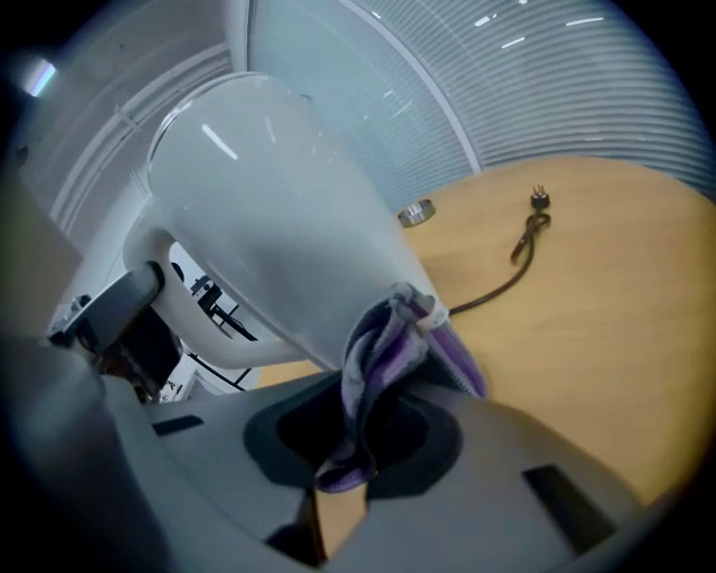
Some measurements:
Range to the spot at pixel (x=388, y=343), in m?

0.083

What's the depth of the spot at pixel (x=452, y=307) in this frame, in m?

0.188

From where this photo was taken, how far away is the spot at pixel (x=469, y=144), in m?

0.440

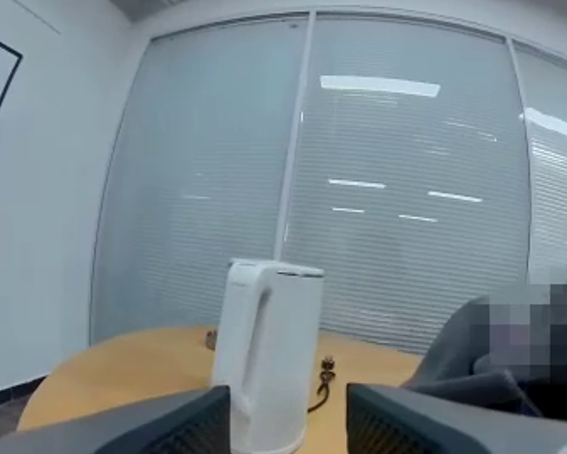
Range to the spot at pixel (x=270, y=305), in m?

0.269

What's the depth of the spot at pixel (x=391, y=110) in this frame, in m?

1.083

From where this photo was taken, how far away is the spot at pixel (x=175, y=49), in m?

1.465

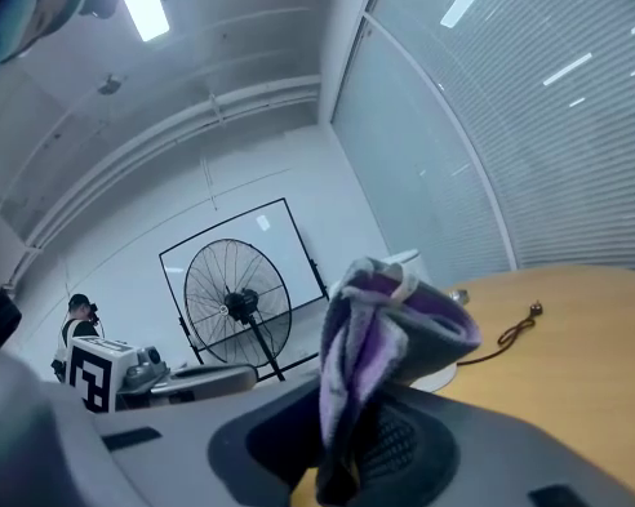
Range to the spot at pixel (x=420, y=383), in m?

0.287

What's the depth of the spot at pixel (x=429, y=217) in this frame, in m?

1.085

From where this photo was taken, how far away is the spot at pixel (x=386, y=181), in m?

1.389

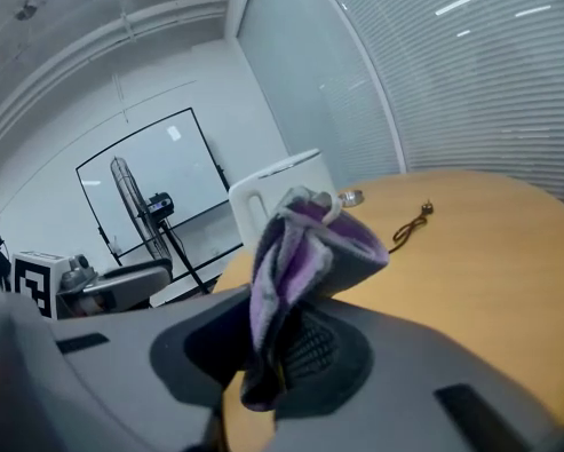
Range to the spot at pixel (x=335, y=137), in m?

1.028

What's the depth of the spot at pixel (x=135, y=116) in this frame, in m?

1.205

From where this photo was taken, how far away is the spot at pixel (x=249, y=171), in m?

1.731

